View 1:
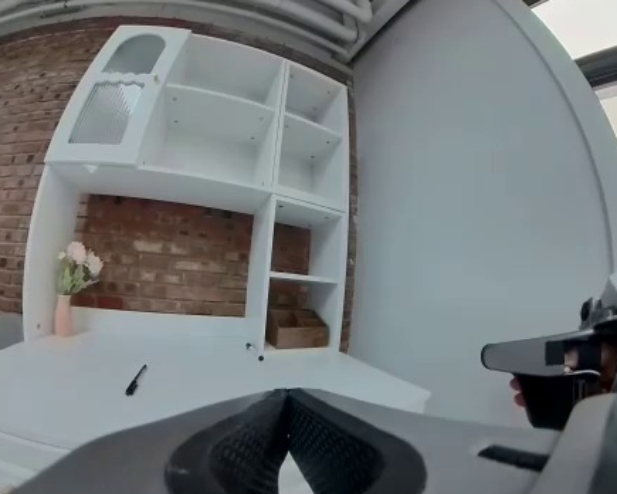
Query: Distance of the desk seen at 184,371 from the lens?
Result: approx. 379 mm
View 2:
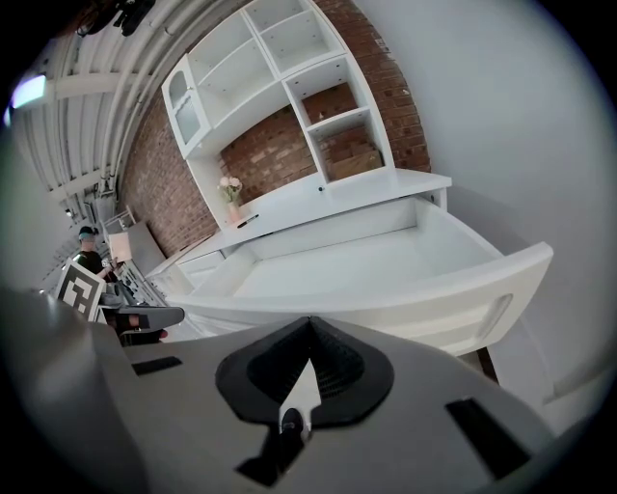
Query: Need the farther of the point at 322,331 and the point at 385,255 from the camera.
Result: the point at 385,255
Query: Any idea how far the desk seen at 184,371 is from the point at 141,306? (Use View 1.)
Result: approx. 469 mm
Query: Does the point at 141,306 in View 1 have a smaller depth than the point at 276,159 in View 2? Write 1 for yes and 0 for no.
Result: 1
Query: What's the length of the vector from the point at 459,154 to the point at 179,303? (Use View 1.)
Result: approx. 1251 mm
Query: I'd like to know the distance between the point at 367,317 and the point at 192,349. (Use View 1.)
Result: approx. 824 mm
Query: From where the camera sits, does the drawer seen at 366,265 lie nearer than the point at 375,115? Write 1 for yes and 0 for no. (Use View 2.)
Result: 1
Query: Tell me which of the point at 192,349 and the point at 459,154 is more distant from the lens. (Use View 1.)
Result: the point at 459,154
